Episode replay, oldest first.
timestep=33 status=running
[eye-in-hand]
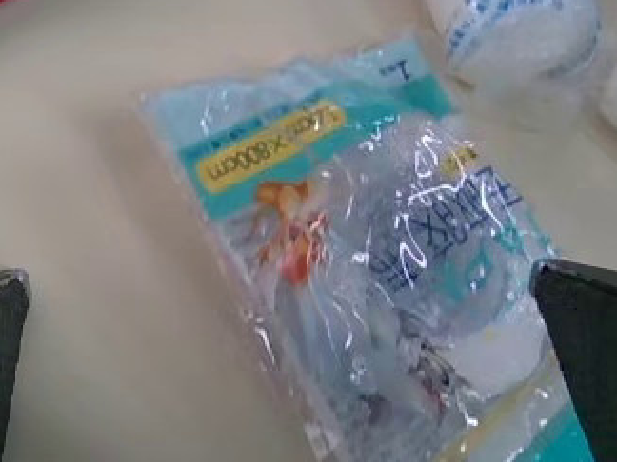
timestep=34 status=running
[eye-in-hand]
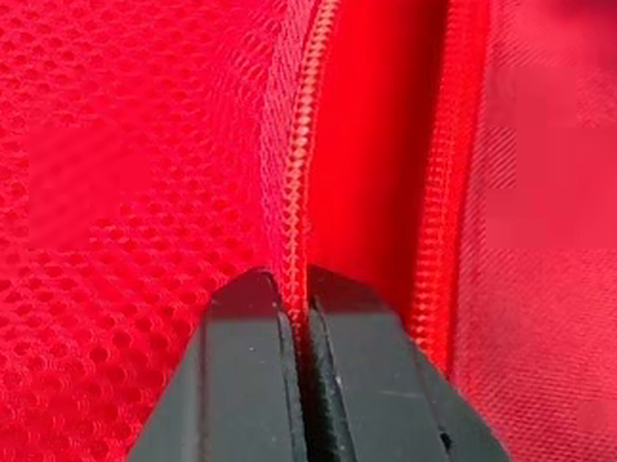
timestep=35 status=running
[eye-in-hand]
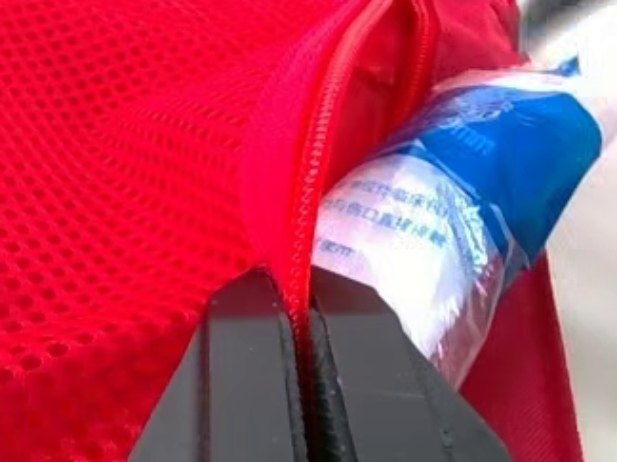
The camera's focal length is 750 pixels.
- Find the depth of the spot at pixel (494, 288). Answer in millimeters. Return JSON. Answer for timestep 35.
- {"estimate_mm": 137}
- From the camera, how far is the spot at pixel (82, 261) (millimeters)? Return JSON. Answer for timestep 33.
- {"estimate_mm": 104}
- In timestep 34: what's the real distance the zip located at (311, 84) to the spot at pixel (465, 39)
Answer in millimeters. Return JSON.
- {"estimate_mm": 45}
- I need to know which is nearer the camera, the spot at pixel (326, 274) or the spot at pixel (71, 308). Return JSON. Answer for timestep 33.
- {"estimate": "spot at pixel (71, 308)"}
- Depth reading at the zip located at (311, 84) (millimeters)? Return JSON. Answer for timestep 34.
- {"estimate_mm": 99}
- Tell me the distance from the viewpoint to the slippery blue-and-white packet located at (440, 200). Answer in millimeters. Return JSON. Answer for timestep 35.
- {"estimate_mm": 130}
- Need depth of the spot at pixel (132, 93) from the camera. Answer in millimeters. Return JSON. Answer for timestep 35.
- {"estimate_mm": 147}
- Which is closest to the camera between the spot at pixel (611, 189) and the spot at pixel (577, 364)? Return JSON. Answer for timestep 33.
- {"estimate": "spot at pixel (577, 364)"}
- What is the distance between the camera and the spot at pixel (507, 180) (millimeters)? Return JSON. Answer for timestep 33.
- {"estimate_mm": 156}
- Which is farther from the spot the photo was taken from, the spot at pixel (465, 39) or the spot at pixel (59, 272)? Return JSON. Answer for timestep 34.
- {"estimate": "spot at pixel (465, 39)"}
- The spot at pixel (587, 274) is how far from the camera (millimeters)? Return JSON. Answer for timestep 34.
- {"estimate_mm": 117}
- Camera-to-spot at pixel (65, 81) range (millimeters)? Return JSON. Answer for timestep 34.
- {"estimate_mm": 127}
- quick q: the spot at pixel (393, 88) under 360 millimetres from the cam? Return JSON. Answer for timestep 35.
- {"estimate": true}
